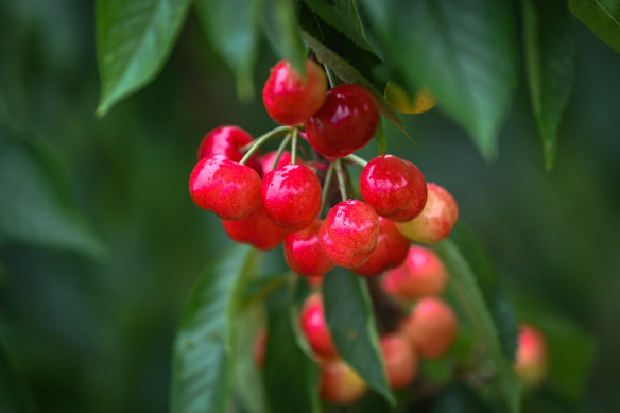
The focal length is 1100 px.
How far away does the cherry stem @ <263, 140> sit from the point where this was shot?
30.8 cm

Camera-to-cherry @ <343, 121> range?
27.4 cm

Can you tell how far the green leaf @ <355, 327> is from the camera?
35.0 cm

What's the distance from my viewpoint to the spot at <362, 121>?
27.5 cm

